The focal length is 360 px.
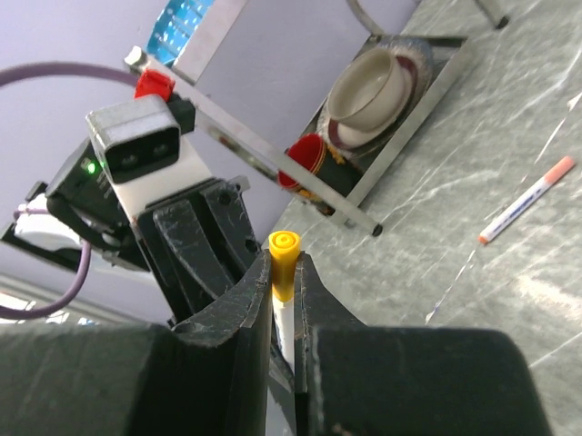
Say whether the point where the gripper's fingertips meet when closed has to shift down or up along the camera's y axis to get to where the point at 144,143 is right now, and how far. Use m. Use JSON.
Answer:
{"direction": "up", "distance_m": 0.057}

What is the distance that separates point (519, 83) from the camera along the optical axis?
18.93 inches

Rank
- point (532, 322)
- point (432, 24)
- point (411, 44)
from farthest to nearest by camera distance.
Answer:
point (432, 24)
point (411, 44)
point (532, 322)

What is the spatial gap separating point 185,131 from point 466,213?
0.367 metres

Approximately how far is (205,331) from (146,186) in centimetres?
16.7

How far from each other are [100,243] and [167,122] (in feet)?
0.543

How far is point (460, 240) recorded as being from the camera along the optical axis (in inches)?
17.11

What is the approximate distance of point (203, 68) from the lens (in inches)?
16.22

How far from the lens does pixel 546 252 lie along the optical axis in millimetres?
350

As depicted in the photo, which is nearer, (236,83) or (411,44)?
(411,44)

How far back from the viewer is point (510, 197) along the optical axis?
1.342ft

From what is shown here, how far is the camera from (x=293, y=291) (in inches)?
3.90

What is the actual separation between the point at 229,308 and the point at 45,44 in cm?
78.9

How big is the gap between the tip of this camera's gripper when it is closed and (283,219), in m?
0.701

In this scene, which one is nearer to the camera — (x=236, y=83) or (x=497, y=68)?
(x=497, y=68)

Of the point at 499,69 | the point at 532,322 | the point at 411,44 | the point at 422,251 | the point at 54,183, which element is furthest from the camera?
the point at 411,44

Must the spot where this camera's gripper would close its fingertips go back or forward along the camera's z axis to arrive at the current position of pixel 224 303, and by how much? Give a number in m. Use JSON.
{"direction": "back", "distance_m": 0.059}

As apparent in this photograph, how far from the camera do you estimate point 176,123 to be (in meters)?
0.193

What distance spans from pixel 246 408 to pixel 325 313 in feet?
0.089

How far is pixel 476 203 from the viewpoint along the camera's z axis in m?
0.442

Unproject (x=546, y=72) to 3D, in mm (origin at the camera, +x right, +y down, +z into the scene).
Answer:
(321, -186, 455)

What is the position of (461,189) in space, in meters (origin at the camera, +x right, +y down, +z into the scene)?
(0.217, -0.036, 0.472)

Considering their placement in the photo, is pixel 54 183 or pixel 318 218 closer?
pixel 54 183

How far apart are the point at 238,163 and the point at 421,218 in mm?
470

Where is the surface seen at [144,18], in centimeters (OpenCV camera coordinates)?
(-29.8, -38.4, 68.6)

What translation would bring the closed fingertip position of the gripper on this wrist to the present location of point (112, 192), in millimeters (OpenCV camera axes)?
(-131, -37, 113)

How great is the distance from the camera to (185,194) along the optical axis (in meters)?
0.217
